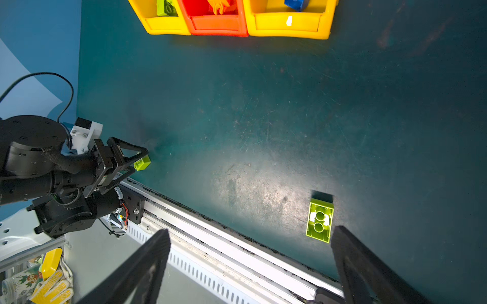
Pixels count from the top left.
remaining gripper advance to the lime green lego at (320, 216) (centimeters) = 11
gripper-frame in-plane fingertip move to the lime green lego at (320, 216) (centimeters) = right: 11, down: 12
